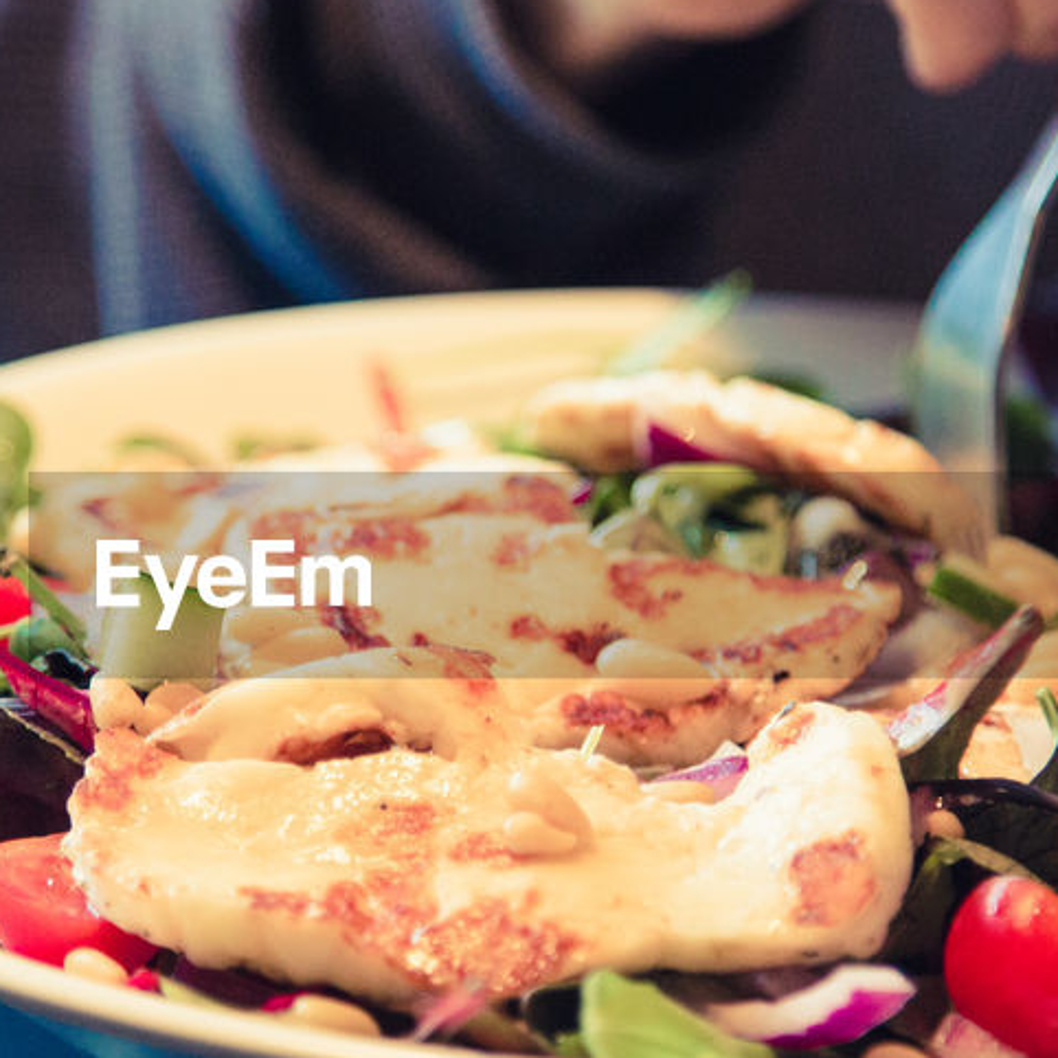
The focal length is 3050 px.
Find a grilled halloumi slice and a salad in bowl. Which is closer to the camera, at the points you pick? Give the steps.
Grilled halloumi slice: pixel (473, 837), depth ~ 32.7 cm
Salad in bowl: pixel (760, 727), depth ~ 36.6 cm
Comparison: 32.7 < 36.6
Answer: grilled halloumi slice
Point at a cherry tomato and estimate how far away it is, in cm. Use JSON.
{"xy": [1041, 975], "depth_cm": 32.1}
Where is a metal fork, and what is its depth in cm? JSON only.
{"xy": [993, 306], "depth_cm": 45.5}
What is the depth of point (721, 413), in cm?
42.4
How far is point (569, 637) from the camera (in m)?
0.373
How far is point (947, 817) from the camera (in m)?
0.343
